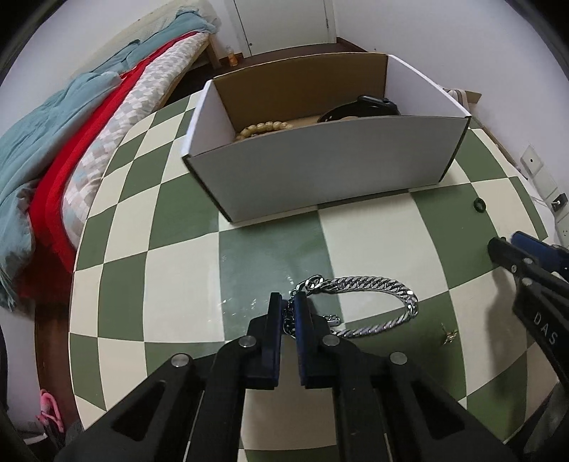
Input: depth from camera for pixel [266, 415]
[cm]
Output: 10.3 centimetres.
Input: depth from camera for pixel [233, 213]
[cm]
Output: 15.3 centimetres.
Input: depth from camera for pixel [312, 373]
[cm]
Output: 6.2 centimetres.
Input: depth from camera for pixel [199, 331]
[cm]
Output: 13.2 centimetres.
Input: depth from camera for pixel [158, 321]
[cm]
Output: 14.0 centimetres.
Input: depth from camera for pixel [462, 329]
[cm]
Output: 10.1 centimetres.
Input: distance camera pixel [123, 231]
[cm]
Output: 18.7 centimetres.
